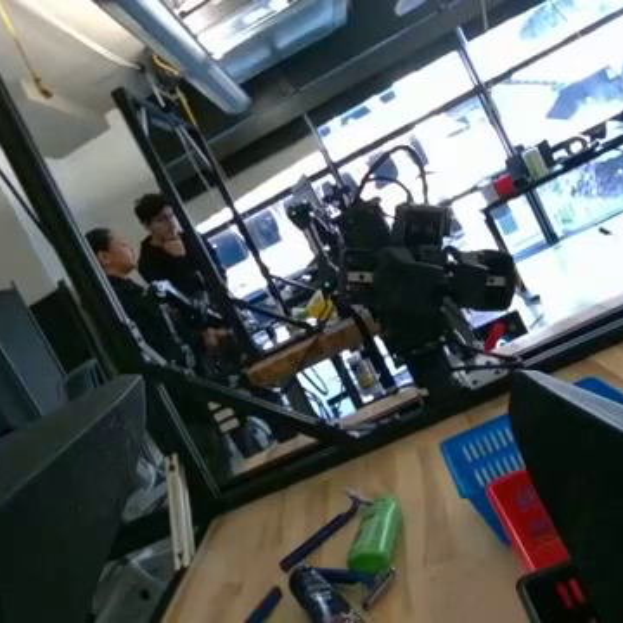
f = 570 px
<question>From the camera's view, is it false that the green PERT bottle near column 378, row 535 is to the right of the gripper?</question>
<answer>no</answer>
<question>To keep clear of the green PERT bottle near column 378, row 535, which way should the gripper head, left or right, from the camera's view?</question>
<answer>left</answer>
